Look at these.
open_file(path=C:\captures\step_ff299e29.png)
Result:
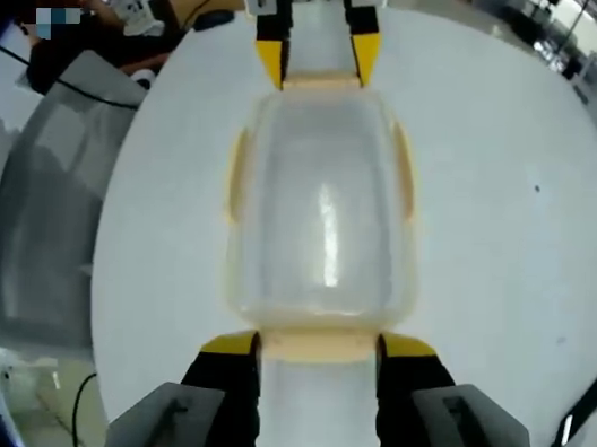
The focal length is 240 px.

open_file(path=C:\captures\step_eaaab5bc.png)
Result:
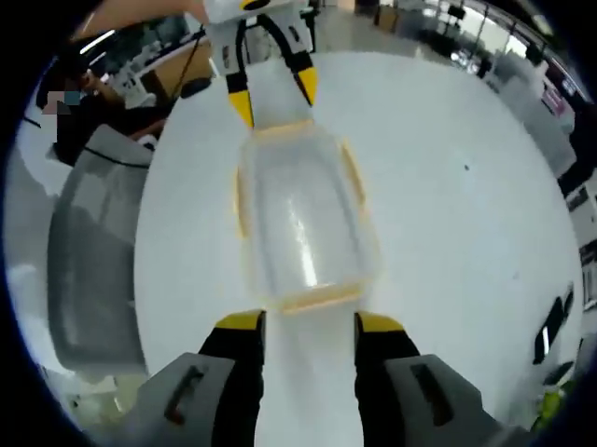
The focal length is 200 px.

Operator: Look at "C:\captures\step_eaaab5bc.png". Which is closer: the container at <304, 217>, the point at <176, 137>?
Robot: Of the container at <304, 217> and the point at <176, 137>, the one in front from the camera's view is the container at <304, 217>.
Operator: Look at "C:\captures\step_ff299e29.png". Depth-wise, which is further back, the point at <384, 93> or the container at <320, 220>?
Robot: Of the two, the point at <384, 93> and the container at <320, 220>, the farther is the point at <384, 93>.
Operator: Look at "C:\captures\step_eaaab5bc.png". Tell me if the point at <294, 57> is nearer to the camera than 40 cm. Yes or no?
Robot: yes
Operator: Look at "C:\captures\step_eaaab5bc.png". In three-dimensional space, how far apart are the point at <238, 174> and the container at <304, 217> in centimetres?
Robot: A straight line from the point at <238, 174> to the container at <304, 217> would be 12.0 cm long.
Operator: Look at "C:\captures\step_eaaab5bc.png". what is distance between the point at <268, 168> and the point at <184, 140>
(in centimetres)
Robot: Taking depth into account, the point at <268, 168> and the point at <184, 140> are 22.0 cm apart.
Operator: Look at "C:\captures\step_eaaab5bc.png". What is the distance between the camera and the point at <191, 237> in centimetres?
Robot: The point at <191, 237> sits 23.9 cm from the camera.
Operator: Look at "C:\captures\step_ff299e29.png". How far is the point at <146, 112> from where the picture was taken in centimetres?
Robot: The range from the camera to the point at <146, 112> is 29.2 cm.
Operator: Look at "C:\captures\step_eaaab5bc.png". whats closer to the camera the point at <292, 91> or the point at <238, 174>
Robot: In the depth comparison of the point at <292, 91> and the point at <238, 174>, the closer one is the point at <238, 174>.
